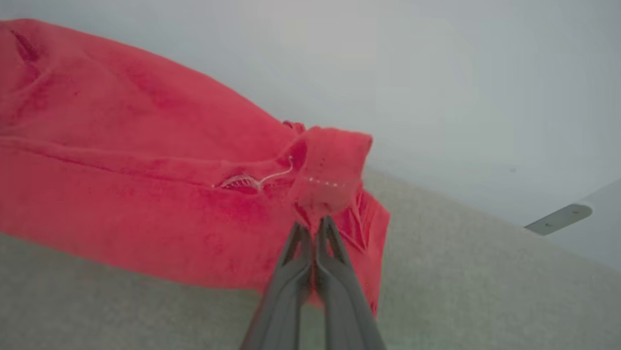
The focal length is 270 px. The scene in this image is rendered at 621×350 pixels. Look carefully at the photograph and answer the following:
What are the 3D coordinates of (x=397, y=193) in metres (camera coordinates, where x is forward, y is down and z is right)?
(0.262, 0.018, 0.086)

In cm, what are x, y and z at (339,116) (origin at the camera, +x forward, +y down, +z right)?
(38.9, -8.5, 4.3)

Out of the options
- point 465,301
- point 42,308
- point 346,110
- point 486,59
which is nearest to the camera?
point 42,308

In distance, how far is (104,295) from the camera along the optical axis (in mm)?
162

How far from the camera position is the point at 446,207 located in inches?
10.49

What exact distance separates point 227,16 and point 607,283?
0.509m

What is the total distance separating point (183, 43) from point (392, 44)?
0.272 m

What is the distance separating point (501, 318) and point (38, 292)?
329 millimetres

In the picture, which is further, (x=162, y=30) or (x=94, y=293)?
(x=162, y=30)

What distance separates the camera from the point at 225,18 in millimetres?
316

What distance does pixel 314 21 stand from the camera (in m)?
0.295

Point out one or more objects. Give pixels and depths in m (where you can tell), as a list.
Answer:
- pale wall (446,65): 0.299 m
- garment (125,166)

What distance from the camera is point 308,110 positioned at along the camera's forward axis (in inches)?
15.50

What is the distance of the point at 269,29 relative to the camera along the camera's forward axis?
12.36 inches

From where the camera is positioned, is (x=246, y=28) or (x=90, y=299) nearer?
(x=90, y=299)

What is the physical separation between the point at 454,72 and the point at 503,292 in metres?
0.230

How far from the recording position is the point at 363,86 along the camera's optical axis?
1.131 ft

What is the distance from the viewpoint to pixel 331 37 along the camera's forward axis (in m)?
0.305
